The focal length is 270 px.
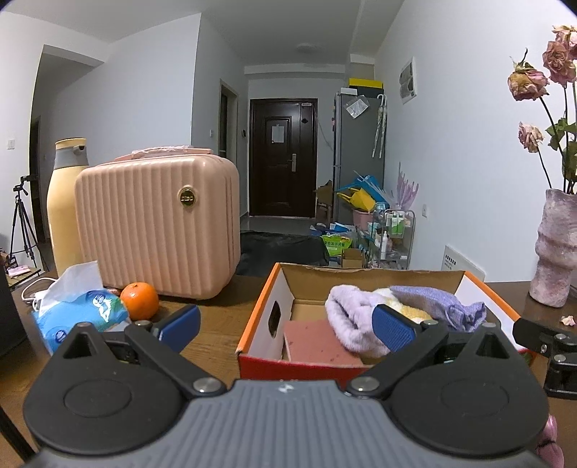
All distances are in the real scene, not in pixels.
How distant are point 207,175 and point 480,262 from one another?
3.884 ft

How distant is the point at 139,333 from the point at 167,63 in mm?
3118

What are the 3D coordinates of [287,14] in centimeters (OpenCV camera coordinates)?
(0.3, -252.9, 222.8)

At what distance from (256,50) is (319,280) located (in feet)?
13.470

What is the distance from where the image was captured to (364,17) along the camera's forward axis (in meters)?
1.975

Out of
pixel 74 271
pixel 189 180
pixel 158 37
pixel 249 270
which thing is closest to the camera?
pixel 74 271

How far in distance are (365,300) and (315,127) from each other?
15.093ft

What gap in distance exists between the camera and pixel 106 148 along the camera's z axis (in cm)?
250.3

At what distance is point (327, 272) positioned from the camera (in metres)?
0.422

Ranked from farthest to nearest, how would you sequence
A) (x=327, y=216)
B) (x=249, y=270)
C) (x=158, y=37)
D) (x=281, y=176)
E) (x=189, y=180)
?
(x=281, y=176) > (x=327, y=216) > (x=158, y=37) > (x=249, y=270) > (x=189, y=180)

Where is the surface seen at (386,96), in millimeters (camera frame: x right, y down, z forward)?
(1082, -1585, 2517)

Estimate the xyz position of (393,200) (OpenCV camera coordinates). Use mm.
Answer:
(1012, -383, 2408)

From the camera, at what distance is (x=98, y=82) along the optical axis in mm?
2285

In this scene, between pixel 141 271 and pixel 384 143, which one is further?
pixel 384 143

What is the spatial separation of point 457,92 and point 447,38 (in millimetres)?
385

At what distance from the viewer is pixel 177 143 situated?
8.070 feet

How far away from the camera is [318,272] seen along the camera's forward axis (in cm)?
42.5

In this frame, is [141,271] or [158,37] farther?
[158,37]

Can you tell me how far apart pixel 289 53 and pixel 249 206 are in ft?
9.198

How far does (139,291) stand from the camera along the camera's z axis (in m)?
0.358

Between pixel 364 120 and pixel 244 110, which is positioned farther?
pixel 244 110

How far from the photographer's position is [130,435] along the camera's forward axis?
3.6cm

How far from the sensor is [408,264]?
6.426ft
